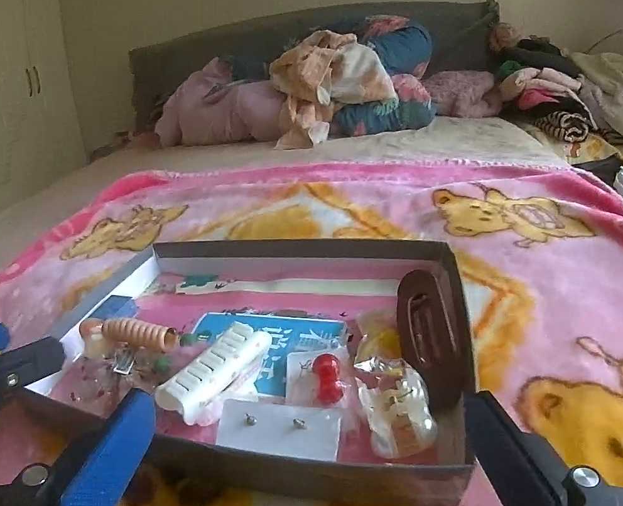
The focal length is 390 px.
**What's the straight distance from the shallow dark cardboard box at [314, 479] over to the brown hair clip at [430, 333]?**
110 millimetres

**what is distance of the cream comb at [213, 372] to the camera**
199 millimetres

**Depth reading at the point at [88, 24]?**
2153 millimetres

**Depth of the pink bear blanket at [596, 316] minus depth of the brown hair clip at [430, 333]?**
36 millimetres

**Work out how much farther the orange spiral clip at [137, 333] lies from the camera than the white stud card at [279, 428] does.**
62 millimetres

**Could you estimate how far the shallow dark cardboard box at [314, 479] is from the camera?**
145 millimetres

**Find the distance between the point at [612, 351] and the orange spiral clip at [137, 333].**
343 millimetres

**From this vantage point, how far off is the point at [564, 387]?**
192 millimetres

